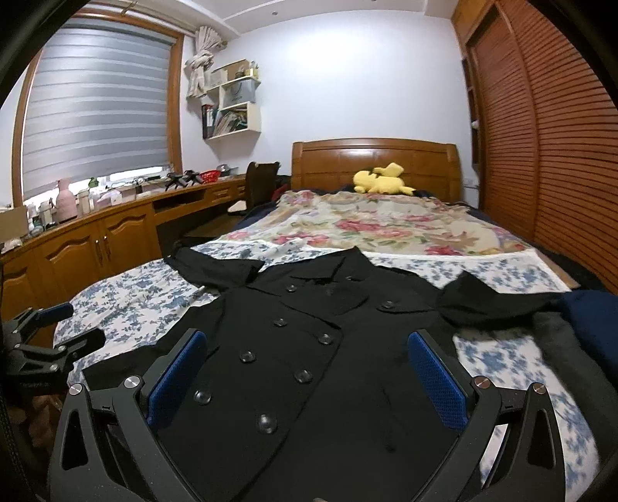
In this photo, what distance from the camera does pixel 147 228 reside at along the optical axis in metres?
1.128

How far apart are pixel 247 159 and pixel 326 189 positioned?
83.0 centimetres

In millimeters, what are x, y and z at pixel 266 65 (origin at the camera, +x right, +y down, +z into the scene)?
(-362, -1761, 1628)

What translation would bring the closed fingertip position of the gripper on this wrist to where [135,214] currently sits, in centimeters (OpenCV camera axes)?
(-90.7, -28.7, 91.0)

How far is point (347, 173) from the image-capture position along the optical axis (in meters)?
1.805

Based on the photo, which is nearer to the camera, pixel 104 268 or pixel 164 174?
pixel 104 268

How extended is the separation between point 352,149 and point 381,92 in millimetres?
573

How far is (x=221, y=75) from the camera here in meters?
1.632

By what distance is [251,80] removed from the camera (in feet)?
5.251

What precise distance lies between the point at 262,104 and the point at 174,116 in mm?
784

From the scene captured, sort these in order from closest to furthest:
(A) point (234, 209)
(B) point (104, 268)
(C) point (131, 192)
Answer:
(B) point (104, 268) → (C) point (131, 192) → (A) point (234, 209)

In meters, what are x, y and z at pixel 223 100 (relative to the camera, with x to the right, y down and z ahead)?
(-0.736, -1.429, 1.710)

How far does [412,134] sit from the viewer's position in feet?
5.248

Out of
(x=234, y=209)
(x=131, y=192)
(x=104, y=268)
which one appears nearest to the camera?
(x=104, y=268)

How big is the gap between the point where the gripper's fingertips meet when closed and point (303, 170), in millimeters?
1956

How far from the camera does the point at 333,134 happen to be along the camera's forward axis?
5.876ft

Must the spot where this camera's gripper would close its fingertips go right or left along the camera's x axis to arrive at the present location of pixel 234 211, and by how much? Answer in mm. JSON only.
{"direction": "left", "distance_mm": 546}

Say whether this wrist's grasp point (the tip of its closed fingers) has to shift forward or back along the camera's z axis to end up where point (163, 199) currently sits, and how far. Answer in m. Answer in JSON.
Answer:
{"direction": "forward", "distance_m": 1.119}

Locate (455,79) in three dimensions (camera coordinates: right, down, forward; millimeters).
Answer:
(1190, -1463, 1246)

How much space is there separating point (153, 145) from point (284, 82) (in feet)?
3.955

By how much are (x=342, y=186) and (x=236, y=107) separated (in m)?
1.150

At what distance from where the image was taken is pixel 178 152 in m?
1.658

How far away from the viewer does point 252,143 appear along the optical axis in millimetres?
1990

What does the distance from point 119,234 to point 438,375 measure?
4.382 ft

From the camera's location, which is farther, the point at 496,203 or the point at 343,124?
the point at 343,124

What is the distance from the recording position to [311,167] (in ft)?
6.199
